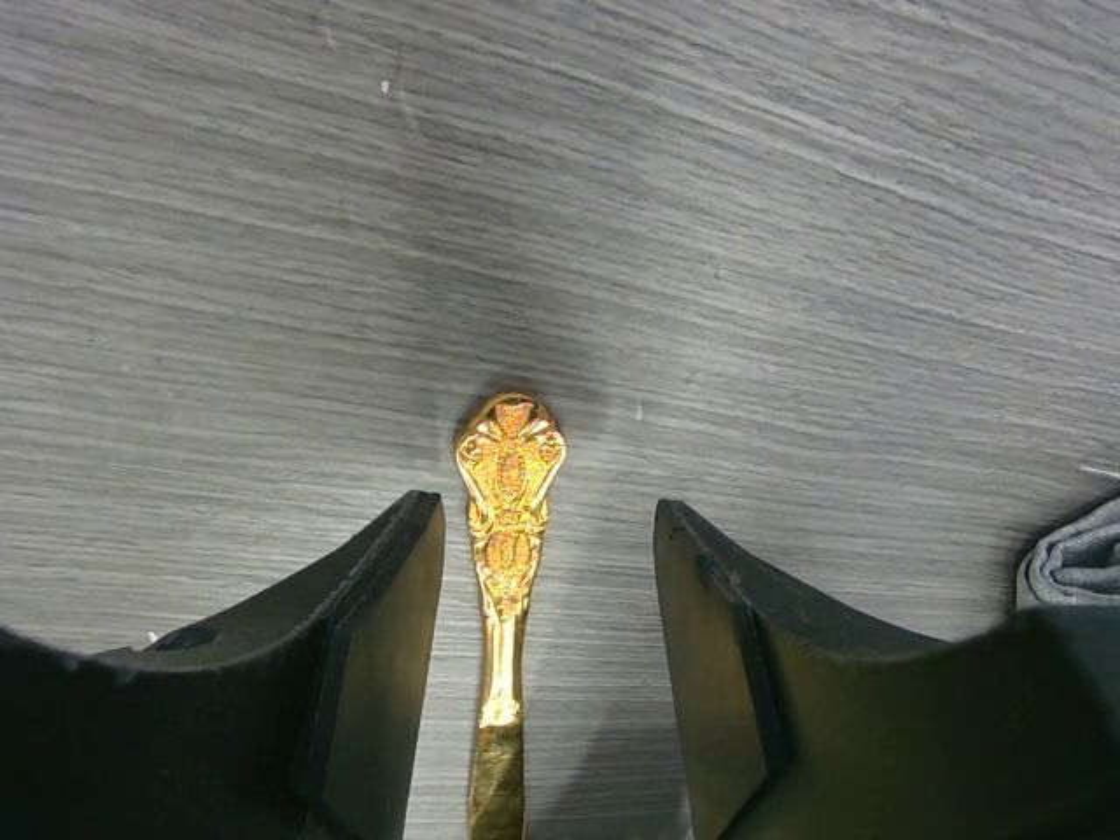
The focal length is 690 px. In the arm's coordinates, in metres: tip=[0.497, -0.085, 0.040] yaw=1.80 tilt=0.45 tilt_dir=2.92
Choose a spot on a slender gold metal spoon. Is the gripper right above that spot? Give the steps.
Slender gold metal spoon: pixel (511, 450)
Going straight down, the gripper lands at: (532, 470)
Gap right in the picture ≈ -0.005 m
Gap up in the picture ≈ 0.005 m
Picture right, in the arm's axes = (cos(yaw), sin(yaw)) = (cos(1.80), sin(1.80)) = (-0.227, 0.974)
Picture up, in the arm's axes = (-sin(yaw), cos(yaw)) = (-0.974, -0.227)
Move = gap right * picture right + gap up * picture up = -0.005 * (-0.227, 0.974) + 0.005 * (-0.974, -0.227) = (-0.004, -0.006) m
Target = tip + move = (0.497, -0.085) + (-0.004, -0.006) = (0.493, -0.091) m
Distance to move = sqrt((-0.004)^2 + (-0.006)^2) = 0.007 m
Lined up (within 0.02 m)? 0.007 < 0.02, so yes
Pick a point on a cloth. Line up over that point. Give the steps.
Cloth: pixel (1071, 569)
Going straight down, the gripper lands at: (532, 470)
Gap right in the picture ≈ 0.168 m
Gap up in the picture ≈ -0.051 m
Picture right, in the arm's axes = (cos(yaw), sin(yaw)) = (cos(1.80), sin(1.80)) = (-0.227, 0.974)
Picture up, in the arm's axes = (-sin(yaw), cos(yaw)) = (-0.974, -0.227)
Move = gap right * picture right + gap up * picture up = 0.168 * (-0.227, 0.974) + (-0.051) * (-0.974, -0.227) = (0.012, 0.175) m
Target = tip + move = (0.497, -0.085) + (0.012, 0.175) = (0.509, 0.090) m
Distance to move = sqrt(0.012^2 + 0.175^2) = 0.175 m
Lined up before the move (within 0.02 m)? 0.175 >= 0.02, so no
